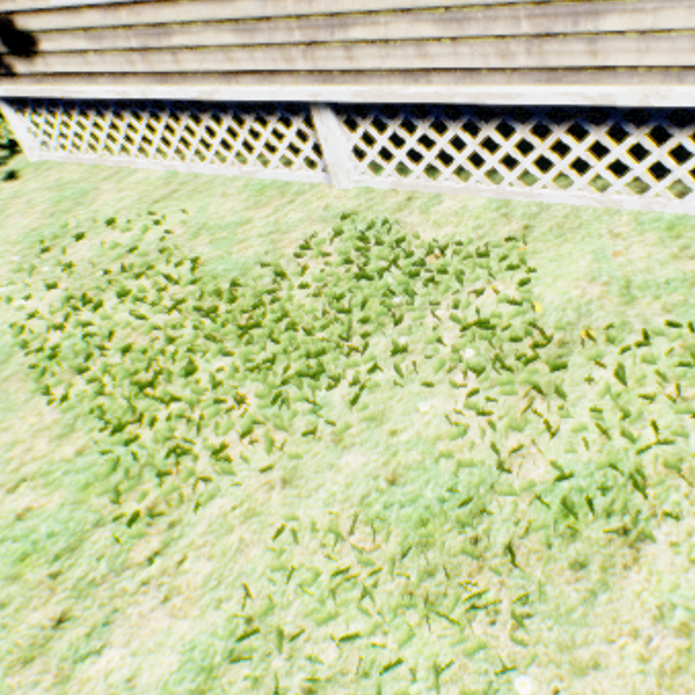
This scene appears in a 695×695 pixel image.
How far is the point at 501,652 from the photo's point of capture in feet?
9.88

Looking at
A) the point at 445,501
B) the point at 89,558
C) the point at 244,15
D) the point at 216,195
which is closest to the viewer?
the point at 445,501

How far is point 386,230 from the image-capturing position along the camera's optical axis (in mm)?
5625

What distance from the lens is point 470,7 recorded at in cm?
441

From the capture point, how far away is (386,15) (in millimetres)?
4807

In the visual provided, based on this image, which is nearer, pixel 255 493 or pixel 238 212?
pixel 255 493

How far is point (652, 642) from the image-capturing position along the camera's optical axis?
2.86 metres

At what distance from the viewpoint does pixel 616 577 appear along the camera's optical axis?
3.08m

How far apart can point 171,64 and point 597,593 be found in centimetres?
590

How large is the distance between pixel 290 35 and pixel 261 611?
4403 mm

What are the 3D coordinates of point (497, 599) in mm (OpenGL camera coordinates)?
(694, -1107, -3169)

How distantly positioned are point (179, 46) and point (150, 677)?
207 inches

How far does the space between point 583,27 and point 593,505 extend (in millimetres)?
3103

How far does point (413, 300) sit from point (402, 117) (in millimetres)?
1827

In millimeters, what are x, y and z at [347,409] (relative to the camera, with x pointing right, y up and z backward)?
(16, -347, -4242)

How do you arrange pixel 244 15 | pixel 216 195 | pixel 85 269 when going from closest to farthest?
pixel 244 15 → pixel 85 269 → pixel 216 195

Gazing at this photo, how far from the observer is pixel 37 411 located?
4999 millimetres

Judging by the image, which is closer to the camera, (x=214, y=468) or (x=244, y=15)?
(x=214, y=468)

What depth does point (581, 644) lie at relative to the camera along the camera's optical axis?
9.64 feet

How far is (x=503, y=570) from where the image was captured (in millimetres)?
3252

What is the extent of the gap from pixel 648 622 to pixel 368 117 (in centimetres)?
441

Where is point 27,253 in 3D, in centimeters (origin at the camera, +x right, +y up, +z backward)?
(-320, 101, -691)

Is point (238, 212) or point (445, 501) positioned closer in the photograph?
point (445, 501)
